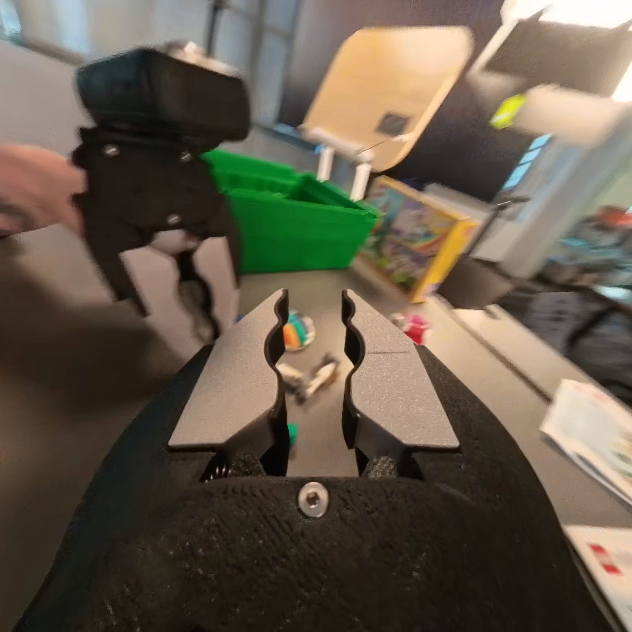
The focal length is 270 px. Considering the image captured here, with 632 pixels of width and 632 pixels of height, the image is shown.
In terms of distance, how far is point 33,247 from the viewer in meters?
0.259

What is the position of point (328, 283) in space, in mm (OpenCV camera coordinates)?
(19, -49, 398)

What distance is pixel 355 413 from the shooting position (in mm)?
71

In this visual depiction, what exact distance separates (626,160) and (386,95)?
17.354 feet

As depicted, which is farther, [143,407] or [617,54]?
[617,54]

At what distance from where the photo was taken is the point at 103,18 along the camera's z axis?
185.1cm

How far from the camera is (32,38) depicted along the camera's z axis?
1.815 metres

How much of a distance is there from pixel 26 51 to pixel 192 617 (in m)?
3.185

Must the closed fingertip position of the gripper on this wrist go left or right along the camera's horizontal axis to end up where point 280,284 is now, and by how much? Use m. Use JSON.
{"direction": "left", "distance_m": 0.047}

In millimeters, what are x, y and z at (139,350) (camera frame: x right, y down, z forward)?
(-138, 27, 207)

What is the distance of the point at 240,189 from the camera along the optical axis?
460 mm

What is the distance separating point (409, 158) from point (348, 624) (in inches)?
76.11

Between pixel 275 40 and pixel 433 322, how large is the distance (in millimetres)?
2923

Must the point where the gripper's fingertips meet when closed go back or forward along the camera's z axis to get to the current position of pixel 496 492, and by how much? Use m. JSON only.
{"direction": "back", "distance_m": 0.099}

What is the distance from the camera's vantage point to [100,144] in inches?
5.53

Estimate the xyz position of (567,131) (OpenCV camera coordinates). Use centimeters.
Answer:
(51.3, -37.6, 54.1)

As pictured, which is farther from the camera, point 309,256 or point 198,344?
point 309,256

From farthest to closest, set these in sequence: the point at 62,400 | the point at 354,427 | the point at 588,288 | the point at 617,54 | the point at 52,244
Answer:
the point at 588,288 > the point at 617,54 > the point at 52,244 > the point at 62,400 > the point at 354,427

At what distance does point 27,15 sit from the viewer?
175.8 cm

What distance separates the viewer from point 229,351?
0.092m

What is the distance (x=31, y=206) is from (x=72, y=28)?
9.663 feet

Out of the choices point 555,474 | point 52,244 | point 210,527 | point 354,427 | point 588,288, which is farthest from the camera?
point 588,288

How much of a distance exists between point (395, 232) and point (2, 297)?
469 mm

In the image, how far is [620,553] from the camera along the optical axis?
0.632 ft

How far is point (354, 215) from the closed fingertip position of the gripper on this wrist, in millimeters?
262

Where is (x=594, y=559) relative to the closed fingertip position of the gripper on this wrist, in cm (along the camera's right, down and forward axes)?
(19.1, 18.0, 2.8)

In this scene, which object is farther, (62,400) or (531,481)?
(62,400)
